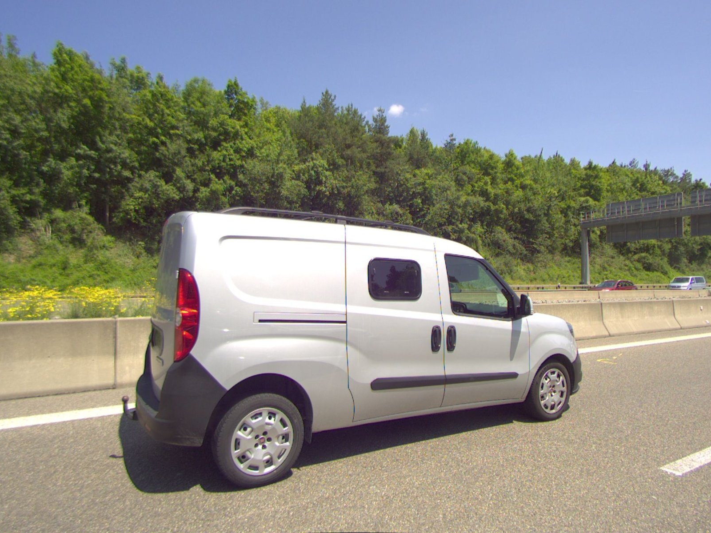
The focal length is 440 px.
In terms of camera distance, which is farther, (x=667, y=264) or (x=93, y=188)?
(x=667, y=264)

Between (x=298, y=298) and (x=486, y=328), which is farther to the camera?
(x=486, y=328)

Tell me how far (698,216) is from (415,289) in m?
47.0

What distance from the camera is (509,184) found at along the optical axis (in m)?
50.9

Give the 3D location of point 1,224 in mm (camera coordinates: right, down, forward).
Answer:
(-23358, -2621, 29039)

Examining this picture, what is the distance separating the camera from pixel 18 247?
2825 centimetres

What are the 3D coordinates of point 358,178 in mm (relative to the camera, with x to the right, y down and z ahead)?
(257, -7843, 40631)

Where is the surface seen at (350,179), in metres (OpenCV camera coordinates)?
(-0.50, -7.95, 41.75)

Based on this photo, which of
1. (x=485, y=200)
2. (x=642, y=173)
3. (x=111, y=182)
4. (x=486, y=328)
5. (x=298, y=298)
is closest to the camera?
(x=298, y=298)

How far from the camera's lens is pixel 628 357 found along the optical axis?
7708mm

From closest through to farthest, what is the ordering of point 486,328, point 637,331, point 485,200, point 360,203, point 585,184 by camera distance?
point 486,328 < point 637,331 < point 360,203 < point 485,200 < point 585,184

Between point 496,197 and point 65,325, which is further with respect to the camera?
point 496,197

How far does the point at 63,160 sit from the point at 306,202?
18.7m

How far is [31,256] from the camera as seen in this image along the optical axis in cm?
2807

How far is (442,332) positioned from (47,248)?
33.0 metres

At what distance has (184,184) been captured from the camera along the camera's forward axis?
3277 centimetres

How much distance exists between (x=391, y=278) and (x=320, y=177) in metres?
36.6

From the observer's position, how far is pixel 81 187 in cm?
3197

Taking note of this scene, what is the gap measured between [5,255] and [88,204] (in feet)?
28.7

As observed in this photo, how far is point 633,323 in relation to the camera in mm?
11383

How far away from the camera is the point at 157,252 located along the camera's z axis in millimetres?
2724

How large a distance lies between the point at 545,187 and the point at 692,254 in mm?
33715

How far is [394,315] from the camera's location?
11.6 feet
